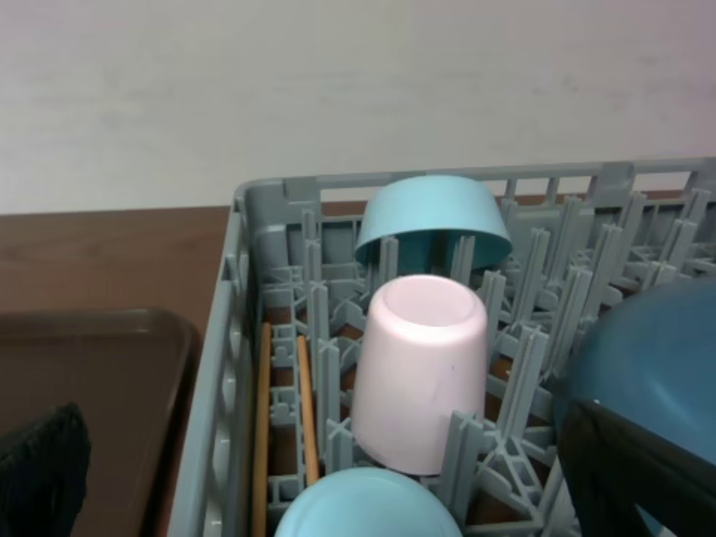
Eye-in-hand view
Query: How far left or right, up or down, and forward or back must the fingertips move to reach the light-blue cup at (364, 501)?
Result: 1.6 centimetres to the right, 5.1 centimetres down and 2.8 centimetres forward
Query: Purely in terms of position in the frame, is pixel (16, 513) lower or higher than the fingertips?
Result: lower
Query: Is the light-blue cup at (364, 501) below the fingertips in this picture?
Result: yes
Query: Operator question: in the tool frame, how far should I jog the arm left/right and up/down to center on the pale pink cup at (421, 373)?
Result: 4.9 centimetres to the right and 6.5 centimetres down
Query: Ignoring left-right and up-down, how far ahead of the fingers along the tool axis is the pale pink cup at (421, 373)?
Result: 10.9 centimetres
